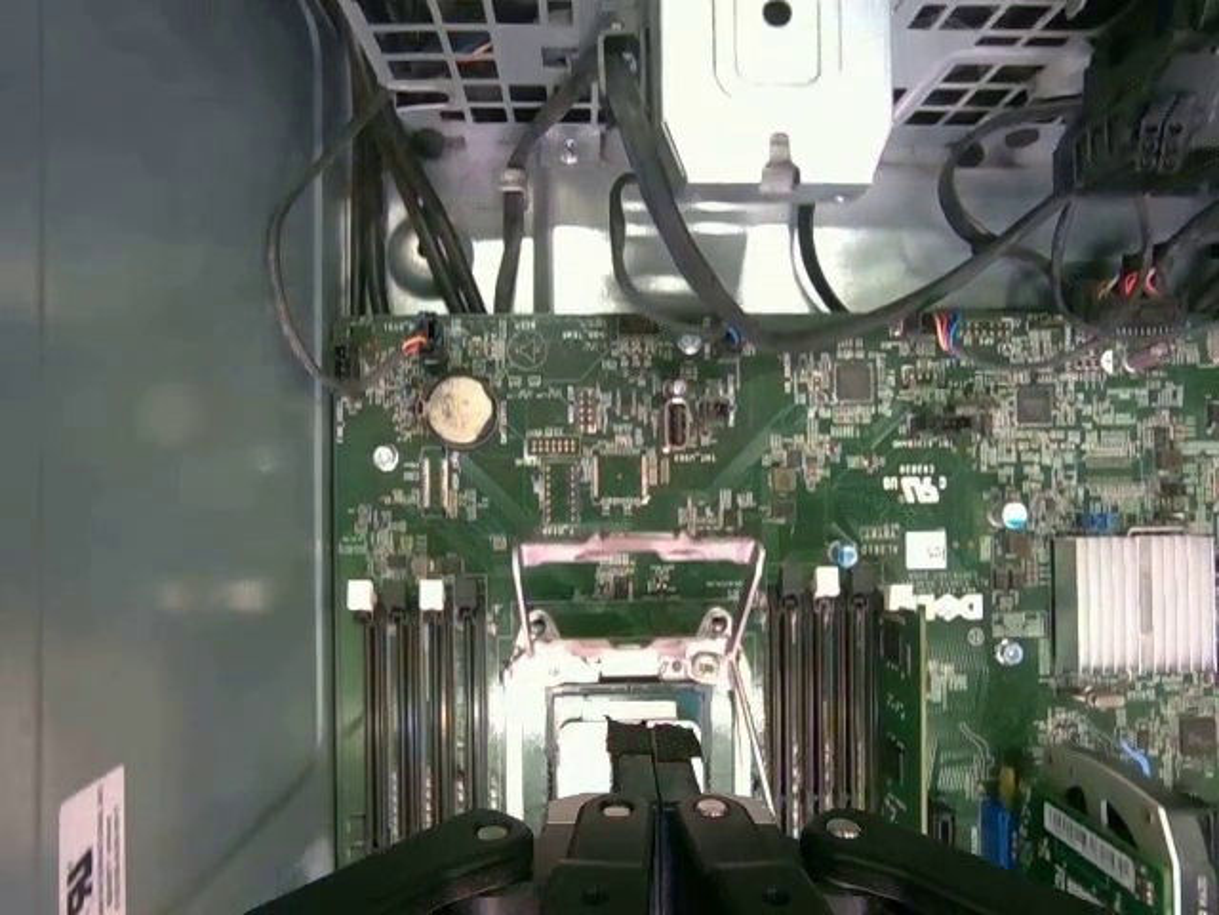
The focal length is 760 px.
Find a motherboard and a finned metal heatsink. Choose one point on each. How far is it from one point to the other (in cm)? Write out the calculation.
Motherboard: at (890, 567), depth ≈ 23.8 cm
Finned metal heatsink: at (1132, 595), depth ≈ 23.0 cm
Gap in the image plane ≈ 7.3 cm
Depth gap = 23.8 - 23.0 = 0.8 cm
Distance = sqrt(gap in the image plane^2 + depth gap^2) = sqrt(7.3^2 + 0.8^2) = 7.3 cm
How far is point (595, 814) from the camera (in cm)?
11.1
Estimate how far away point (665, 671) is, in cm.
23.1
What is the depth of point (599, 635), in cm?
23.5
